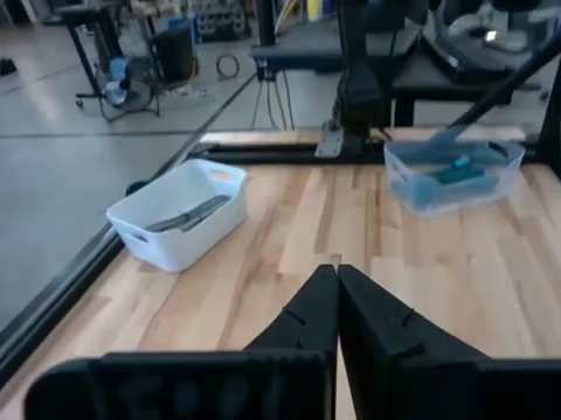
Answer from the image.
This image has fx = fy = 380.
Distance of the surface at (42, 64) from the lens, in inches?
204.9
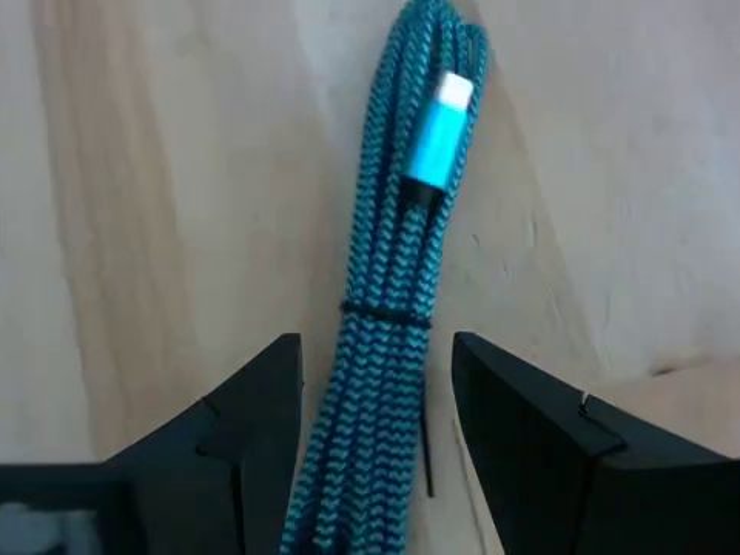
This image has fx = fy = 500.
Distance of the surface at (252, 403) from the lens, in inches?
2.8
